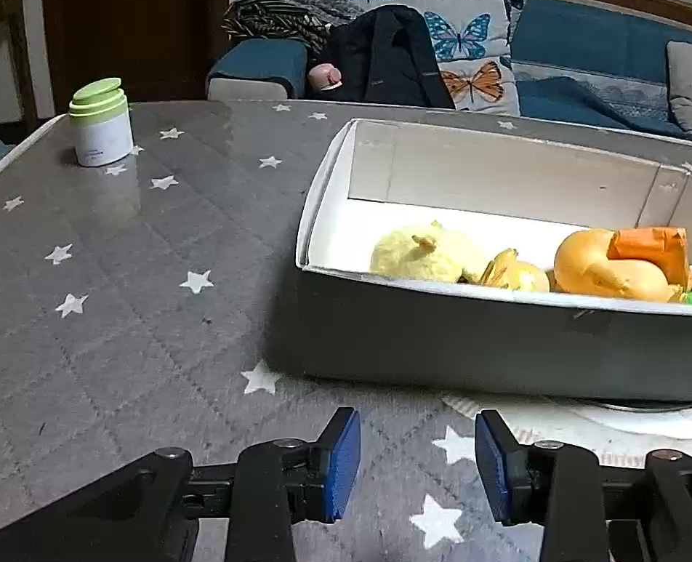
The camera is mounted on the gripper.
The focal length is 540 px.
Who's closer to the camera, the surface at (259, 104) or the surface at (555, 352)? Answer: surface at (555, 352)
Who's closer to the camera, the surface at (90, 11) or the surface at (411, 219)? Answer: surface at (411, 219)
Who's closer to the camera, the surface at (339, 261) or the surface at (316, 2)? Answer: surface at (339, 261)
